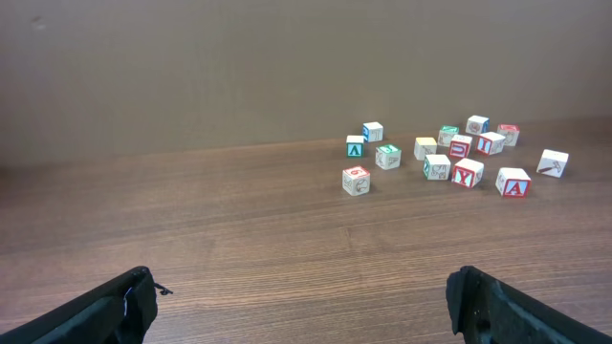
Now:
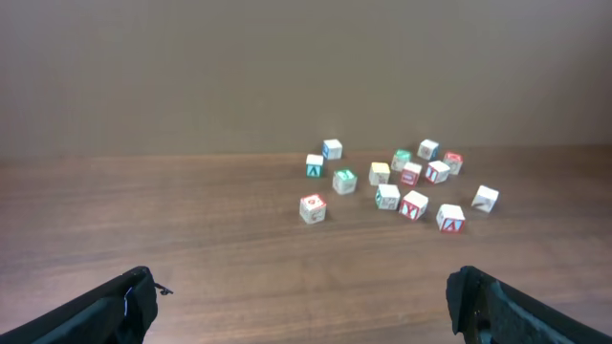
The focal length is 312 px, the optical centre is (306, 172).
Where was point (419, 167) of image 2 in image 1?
[469, 139]
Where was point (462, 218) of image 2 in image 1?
[527, 178]
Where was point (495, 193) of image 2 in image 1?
[564, 155]
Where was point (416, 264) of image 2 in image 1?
[477, 227]
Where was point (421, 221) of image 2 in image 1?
[478, 188]
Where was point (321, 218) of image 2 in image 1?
[366, 190]
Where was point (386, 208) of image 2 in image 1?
[437, 179]
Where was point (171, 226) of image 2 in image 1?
[214, 204]
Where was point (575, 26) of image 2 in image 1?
out of view
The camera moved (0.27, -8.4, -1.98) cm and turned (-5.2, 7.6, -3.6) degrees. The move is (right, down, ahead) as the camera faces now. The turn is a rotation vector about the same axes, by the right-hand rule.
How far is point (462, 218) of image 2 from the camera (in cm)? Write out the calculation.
Same point in image 1: (527, 178)
Lens distortion: small
Without the rotation = (527, 178) rotated by (5.2, -7.6, 3.6) degrees = (470, 162)
Shift in y = 162 - 218 = -56 px
Pixels from centre = 162 - 172 = -10 px
Depth = (focal length * move down - pixels from centre * move ahead) / shift = (312 * (-8.4) - (-10) * (-1.98)) / (-56) = (-2620.8 - 19.8) / (-56) = -2640.6 / (-56) = 47.2 cm
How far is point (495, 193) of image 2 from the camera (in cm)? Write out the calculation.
Same point in image 1: (564, 155)
Lens distortion: small
Without the rotation = (564, 155) rotated by (5.2, -7.6, 3.6) degrees = (504, 143)
Shift in y = 143 - 193 = -50 px
Pixels from centre = 143 - 172 = -29 px
Depth = (focal length * move down - pixels from centre * move ahead) / shift = (312 * (-8.4) - (-29) * (-1.98)) / (-50) = (-2620.8 - 57.42) / (-50) = -2678.22 / (-50) = 53.6 cm
